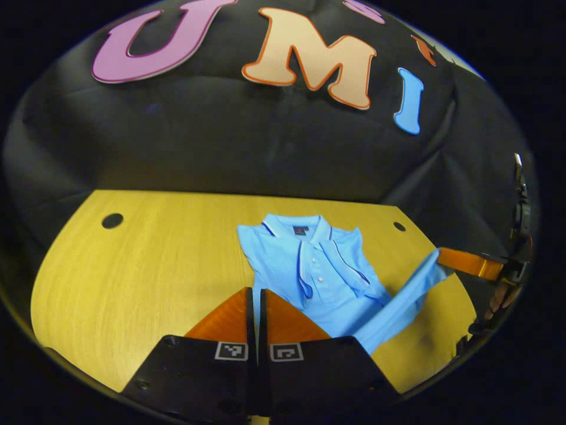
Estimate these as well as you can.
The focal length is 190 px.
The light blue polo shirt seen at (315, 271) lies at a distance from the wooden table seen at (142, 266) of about 303 millimetres.
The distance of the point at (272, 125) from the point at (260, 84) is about 110 millimetres.
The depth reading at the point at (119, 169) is 316 millimetres.
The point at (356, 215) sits 560 millimetres from the camera.
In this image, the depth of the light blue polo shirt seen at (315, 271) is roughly 324 millimetres.
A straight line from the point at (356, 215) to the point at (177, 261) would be 507 millimetres long.
